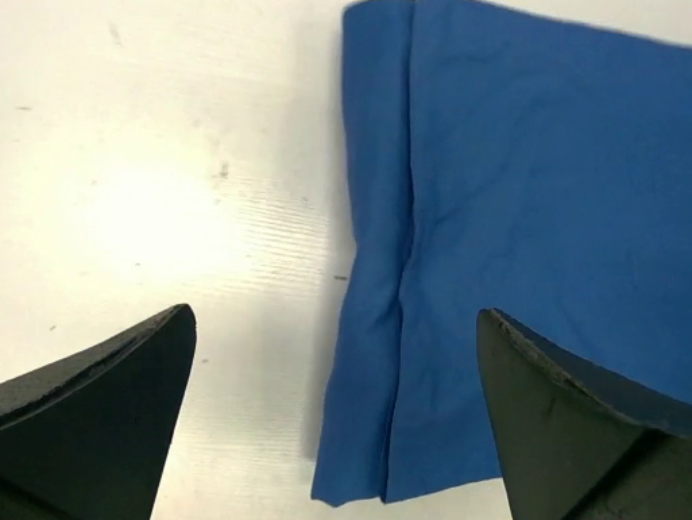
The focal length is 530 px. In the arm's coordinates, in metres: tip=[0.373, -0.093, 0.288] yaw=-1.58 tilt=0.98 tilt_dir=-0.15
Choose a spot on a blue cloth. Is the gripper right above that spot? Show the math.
Blue cloth: pixel (578, 178)
Where the gripper would land: (280, 302)
Offset right in the picture ≈ 0.224 m
Offset up in the picture ≈ 0.098 m
Picture right, in the arm's axes = (cos(yaw), sin(yaw)) = (cos(-1.58), sin(-1.58)) = (-0.009, -1.000)
Picture up, in the arm's axes = (-sin(yaw), cos(yaw)) = (1.000, -0.009)
Move = offset right · picture right + offset up · picture up = 0.224 · (-0.009, -1.000) + 0.098 · (1.000, -0.009) = (0.096, -0.225) m
New position = tip + move = (0.373, -0.093) + (0.096, -0.225) = (0.469, -0.318) m
Length of the move = √(0.096² + (-0.225)²) = 0.245 m
Lined up (within 0.02 m)? 0.245 ≥ 0.02, so no
